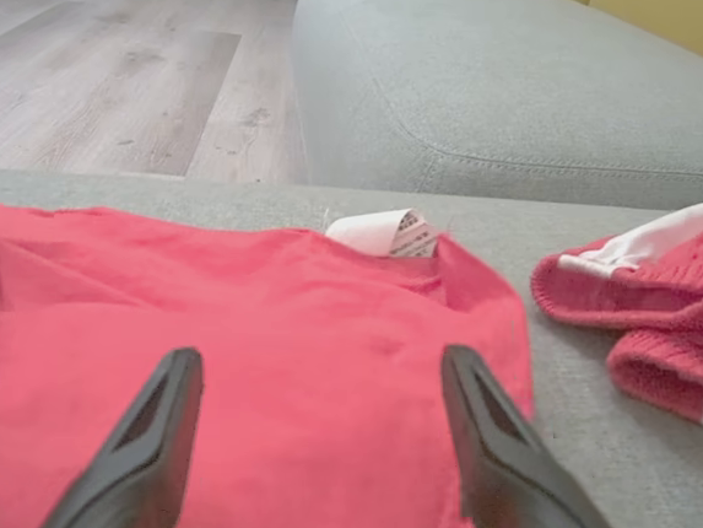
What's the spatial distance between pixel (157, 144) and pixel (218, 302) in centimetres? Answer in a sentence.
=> Measured in 3D, the distance from pixel (157, 144) to pixel (218, 302) is 116.6 cm.
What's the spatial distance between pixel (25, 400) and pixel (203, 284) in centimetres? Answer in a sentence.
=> Measured in 3D, the distance from pixel (25, 400) to pixel (203, 284) is 9.4 cm.
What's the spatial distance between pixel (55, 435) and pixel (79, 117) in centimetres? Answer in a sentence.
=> Measured in 3D, the distance from pixel (55, 435) to pixel (79, 117) is 140.2 cm.
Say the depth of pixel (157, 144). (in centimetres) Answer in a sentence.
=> In this image, the depth of pixel (157, 144) is roughly 126.8 cm.
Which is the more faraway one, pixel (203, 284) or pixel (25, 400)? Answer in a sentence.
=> Of pixel (203, 284) and pixel (25, 400), the one farther from the camera is pixel (203, 284).
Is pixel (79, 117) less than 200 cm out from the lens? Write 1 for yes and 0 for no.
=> 1
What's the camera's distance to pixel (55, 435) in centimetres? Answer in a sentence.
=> From the look of it, pixel (55, 435) is 10.8 cm from the camera.
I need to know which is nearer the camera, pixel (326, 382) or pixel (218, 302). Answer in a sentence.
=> Looking at pixel (326, 382) and pixel (218, 302), what sits nearer the lens is pixel (326, 382).
